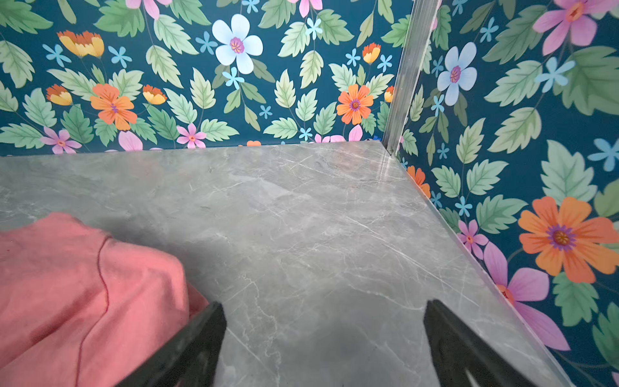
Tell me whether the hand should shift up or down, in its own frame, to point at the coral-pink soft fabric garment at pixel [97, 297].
Shift down.
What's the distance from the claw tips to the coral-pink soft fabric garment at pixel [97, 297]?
I'd put it at 19.4 centimeters.
